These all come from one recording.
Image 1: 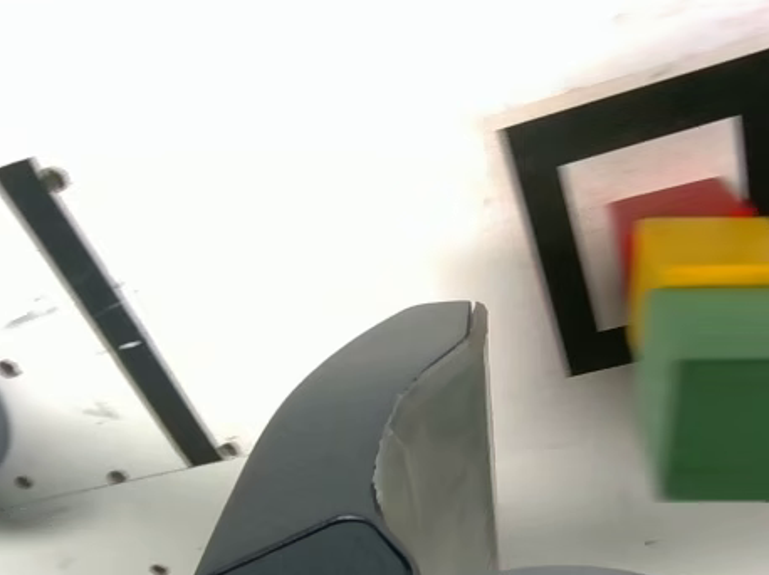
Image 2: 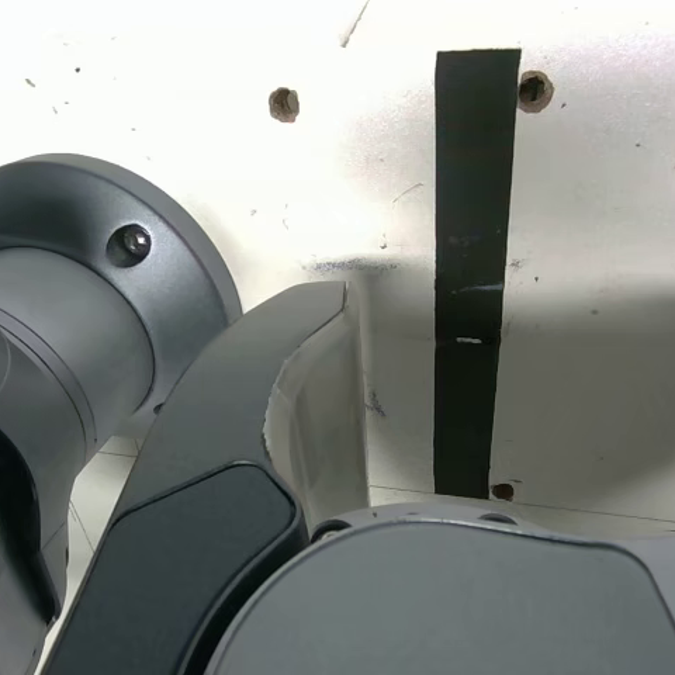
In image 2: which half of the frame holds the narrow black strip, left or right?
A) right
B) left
A
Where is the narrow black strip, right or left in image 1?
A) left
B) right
A
